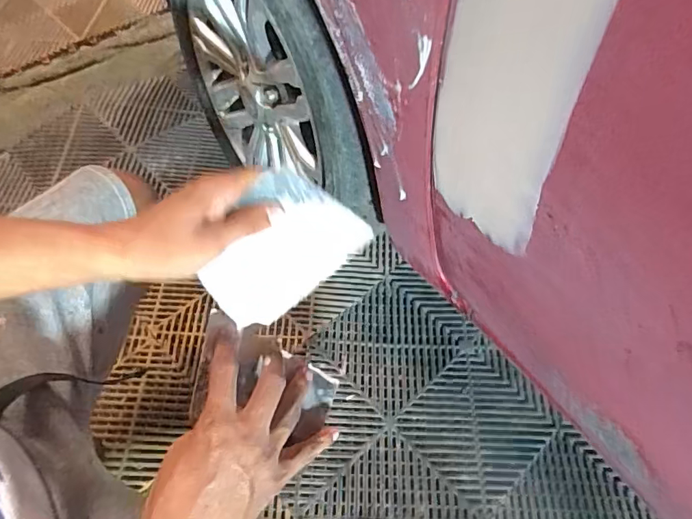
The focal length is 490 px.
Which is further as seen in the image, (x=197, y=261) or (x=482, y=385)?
(x=482, y=385)

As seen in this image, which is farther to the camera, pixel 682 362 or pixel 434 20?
pixel 434 20

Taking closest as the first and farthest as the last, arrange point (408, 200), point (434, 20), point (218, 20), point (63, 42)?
1. point (434, 20)
2. point (408, 200)
3. point (218, 20)
4. point (63, 42)

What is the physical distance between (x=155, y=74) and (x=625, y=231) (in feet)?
4.173

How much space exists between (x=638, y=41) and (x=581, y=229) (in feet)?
0.434

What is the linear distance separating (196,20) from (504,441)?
0.861m

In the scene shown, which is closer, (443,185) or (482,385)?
(443,185)

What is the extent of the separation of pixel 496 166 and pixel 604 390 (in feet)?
0.729

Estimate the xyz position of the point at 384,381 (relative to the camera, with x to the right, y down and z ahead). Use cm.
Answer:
(6.6, 20.9, 84.3)

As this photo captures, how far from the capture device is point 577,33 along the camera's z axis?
0.312 metres

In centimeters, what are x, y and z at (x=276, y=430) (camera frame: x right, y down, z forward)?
(-5.5, 13.6, 39.2)

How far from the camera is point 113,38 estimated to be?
1.344 meters

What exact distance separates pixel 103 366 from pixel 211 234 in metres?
0.264

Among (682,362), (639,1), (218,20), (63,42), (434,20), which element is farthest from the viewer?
(63,42)

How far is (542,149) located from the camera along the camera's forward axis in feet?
1.190

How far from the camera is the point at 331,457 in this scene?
766mm

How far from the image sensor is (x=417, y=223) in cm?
56.7

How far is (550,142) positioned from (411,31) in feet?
0.470

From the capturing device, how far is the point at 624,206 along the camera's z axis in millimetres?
310

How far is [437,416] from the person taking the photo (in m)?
0.815

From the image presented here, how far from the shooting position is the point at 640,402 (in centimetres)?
39.5

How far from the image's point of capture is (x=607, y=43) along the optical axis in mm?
274

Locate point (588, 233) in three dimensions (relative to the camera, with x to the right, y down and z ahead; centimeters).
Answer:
(17.4, -1.8, 34.7)
